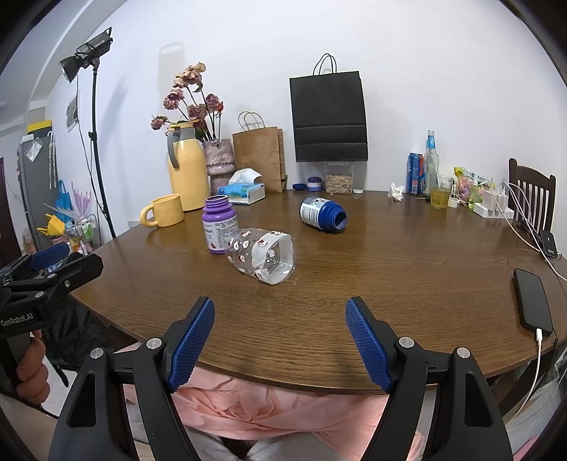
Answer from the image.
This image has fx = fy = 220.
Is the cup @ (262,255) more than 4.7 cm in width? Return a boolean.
True
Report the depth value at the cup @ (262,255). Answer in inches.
10.7 in
